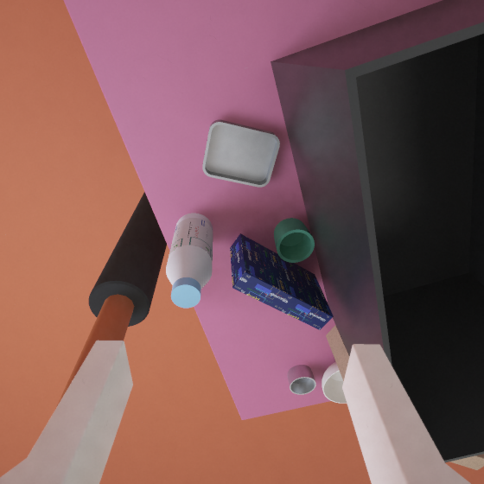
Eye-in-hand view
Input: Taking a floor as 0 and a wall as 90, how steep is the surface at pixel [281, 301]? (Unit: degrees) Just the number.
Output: 0
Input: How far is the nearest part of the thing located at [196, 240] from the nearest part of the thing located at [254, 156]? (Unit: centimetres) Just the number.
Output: 6.0
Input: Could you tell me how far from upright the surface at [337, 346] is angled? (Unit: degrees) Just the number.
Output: 0
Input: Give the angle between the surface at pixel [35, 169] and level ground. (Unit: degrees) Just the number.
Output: 0
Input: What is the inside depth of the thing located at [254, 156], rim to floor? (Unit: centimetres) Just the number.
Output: 1.3
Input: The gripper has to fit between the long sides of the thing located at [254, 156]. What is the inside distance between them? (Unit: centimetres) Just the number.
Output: 6.1
